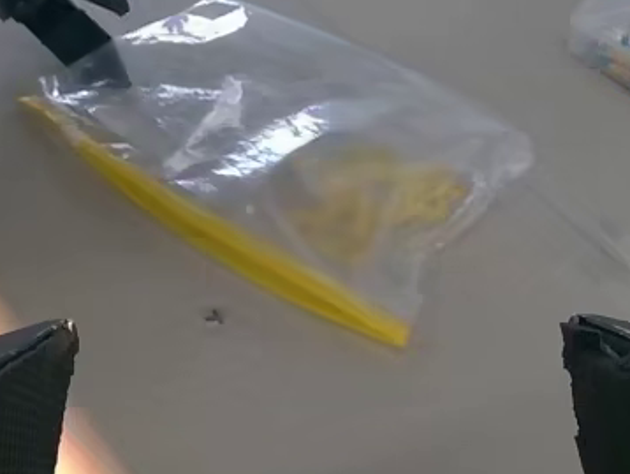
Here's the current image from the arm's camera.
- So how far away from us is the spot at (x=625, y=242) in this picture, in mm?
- 377 mm
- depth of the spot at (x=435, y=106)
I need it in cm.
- 41.9 cm
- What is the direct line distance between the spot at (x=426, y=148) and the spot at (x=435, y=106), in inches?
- 1.8 in
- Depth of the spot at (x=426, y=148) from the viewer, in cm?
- 38.4 cm
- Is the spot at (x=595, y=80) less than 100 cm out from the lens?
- yep
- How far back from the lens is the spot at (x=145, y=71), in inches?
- 14.5 in
